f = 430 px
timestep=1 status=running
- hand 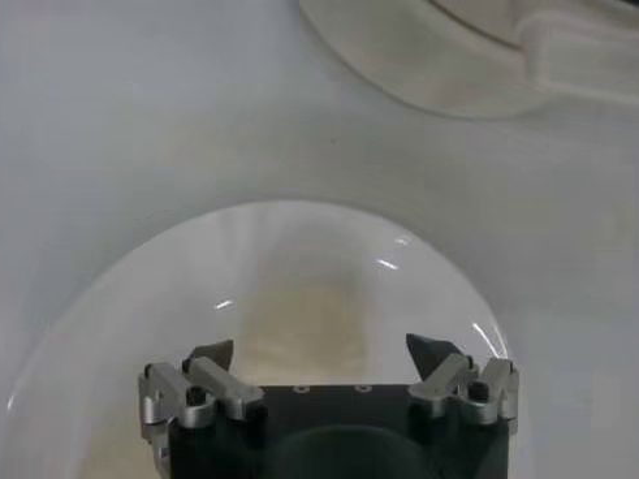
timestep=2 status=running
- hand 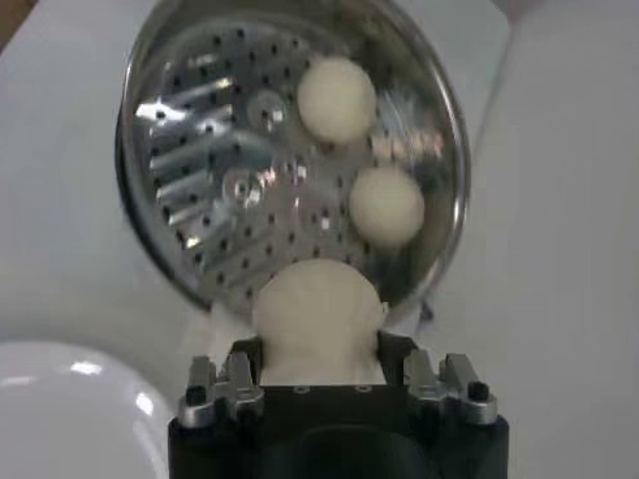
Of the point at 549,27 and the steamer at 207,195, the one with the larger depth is the point at 549,27.
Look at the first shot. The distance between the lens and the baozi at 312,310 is 267 millimetres.
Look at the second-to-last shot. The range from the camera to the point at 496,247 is 316 millimetres.
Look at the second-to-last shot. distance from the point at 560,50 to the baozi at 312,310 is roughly 181 millimetres
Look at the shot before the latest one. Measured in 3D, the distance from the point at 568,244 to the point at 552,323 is 62 millimetres.
